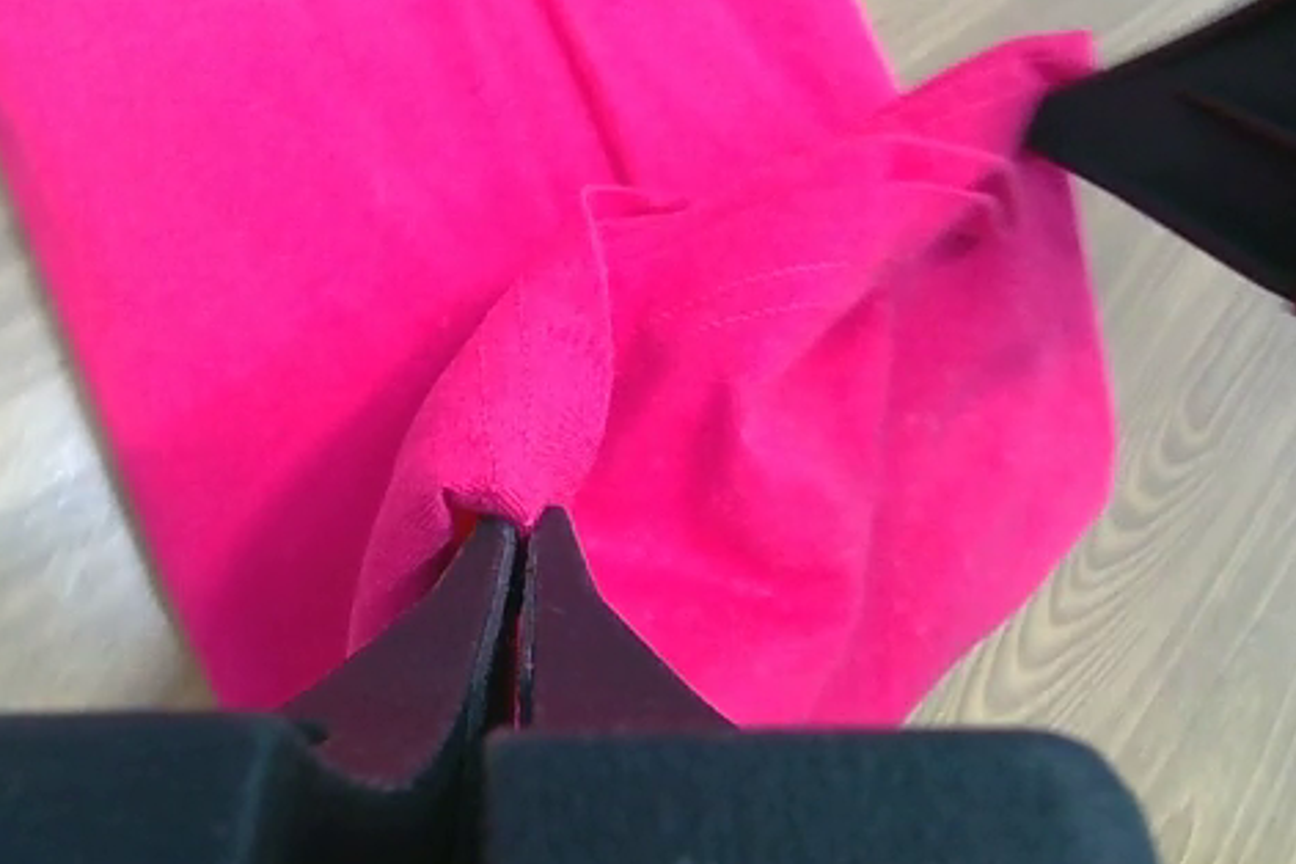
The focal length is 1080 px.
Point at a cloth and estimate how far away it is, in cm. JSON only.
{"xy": [433, 81], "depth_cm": 23.1}
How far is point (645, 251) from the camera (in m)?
0.222
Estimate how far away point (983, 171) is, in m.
0.235
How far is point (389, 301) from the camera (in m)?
0.210
